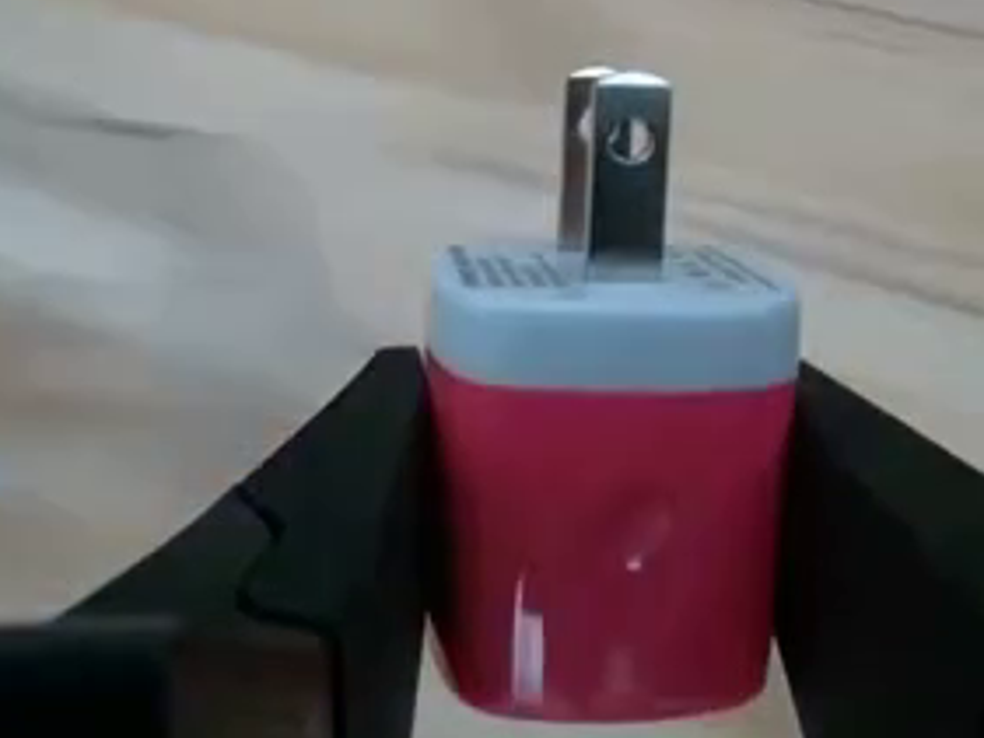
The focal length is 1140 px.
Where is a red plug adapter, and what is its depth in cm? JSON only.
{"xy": [614, 337], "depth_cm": 8.3}
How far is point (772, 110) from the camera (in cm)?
30.1
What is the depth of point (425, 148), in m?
0.321
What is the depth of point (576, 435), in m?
0.083
